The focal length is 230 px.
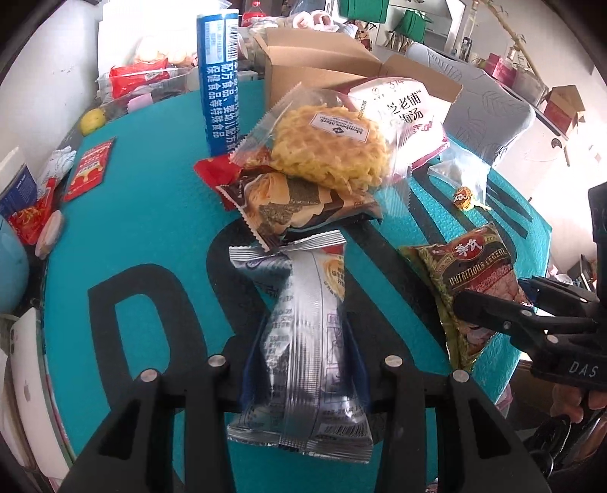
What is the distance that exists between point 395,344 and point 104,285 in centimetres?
20.2

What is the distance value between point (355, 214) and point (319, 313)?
7.9 centimetres

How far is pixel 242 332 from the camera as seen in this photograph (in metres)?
0.123

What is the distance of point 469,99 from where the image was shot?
404 millimetres

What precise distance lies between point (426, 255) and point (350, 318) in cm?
8.2

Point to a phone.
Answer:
[26,378]

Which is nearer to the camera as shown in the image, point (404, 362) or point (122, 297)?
point (404, 362)

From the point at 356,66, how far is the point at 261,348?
50.3 centimetres

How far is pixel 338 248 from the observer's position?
0.124 meters

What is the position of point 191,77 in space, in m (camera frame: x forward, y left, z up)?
(0.330, 0.229, 0.367)

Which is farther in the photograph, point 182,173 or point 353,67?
point 353,67

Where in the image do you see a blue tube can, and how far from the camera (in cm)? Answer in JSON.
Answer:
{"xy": [219, 76], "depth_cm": 11.4}

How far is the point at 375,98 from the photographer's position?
7.15 inches

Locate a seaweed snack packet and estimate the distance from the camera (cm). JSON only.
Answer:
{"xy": [303, 211], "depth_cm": 13.3}

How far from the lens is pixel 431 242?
0.583 ft

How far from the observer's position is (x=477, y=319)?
105mm

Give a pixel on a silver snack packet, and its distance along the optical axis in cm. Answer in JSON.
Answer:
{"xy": [303, 341], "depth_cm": 8.5}

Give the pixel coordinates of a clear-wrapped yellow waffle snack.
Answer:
[329, 148]

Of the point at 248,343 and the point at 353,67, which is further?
the point at 353,67

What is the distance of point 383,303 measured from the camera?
142 mm

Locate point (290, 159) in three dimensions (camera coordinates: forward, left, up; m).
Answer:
(0.137, 0.008, 0.061)

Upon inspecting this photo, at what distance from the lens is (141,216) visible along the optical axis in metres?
0.159
